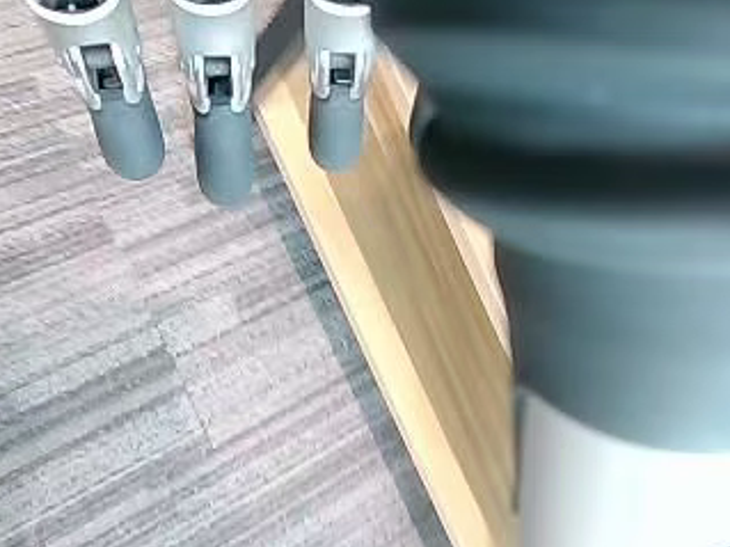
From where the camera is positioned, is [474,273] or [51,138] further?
[51,138]

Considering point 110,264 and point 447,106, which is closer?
point 447,106

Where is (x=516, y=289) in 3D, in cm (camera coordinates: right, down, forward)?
(1.4, 0.2, 7.0)

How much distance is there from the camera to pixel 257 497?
58.3 cm

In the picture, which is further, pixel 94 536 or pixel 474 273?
pixel 94 536

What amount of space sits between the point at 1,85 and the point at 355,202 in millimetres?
299

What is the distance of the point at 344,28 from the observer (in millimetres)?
143

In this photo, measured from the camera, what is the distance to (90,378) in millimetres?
525

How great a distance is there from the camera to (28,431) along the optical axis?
49.7 cm

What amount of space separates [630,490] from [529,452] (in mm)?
10

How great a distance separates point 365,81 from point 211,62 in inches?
1.45

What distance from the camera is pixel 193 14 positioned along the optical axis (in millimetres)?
124

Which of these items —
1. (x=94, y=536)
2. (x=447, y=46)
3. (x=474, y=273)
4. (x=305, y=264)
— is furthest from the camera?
(x=305, y=264)

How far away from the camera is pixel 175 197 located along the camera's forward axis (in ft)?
1.917

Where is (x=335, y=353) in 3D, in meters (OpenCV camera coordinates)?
(-0.029, 0.074, 0.641)

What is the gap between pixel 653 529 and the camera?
0.068m

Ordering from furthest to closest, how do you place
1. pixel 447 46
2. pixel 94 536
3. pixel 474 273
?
pixel 94 536 → pixel 474 273 → pixel 447 46

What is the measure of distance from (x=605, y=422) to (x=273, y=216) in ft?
1.894

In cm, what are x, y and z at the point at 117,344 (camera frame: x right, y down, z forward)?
(-20.2, 5.7, 54.0)

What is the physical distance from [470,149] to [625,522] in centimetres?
3.8

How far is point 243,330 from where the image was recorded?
59.9 centimetres

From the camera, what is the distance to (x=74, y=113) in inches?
21.60
